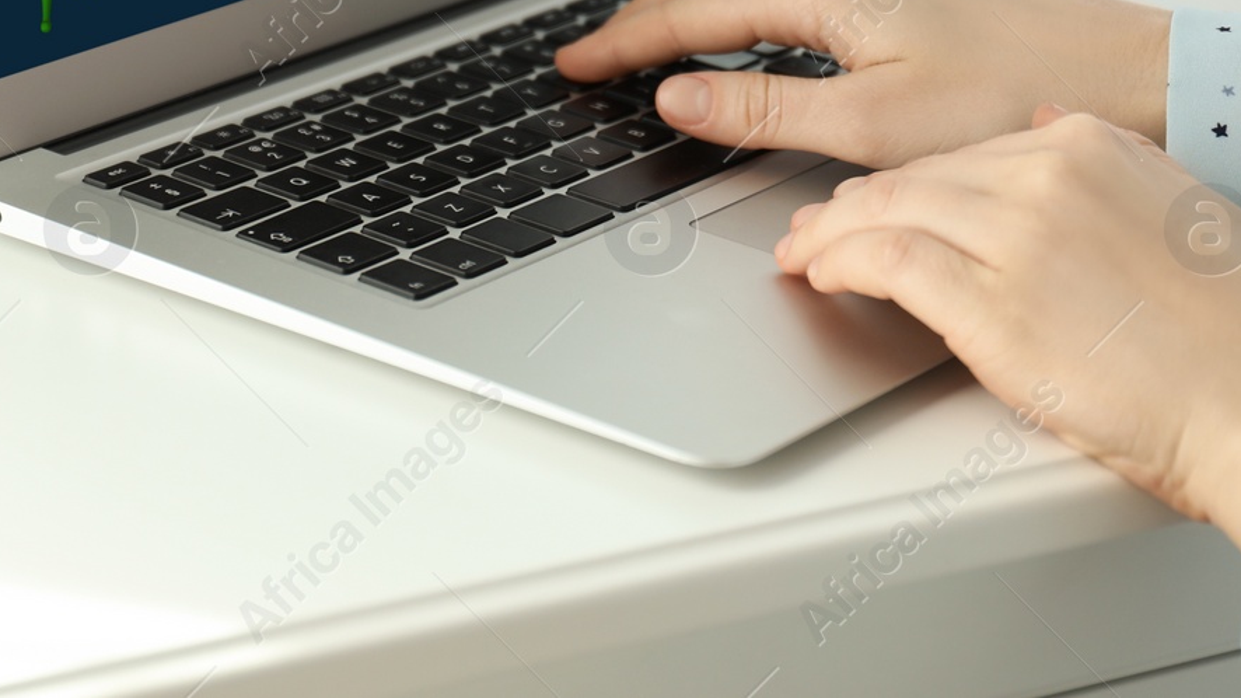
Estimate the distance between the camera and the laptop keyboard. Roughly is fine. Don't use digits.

Seventy-six centimetres.

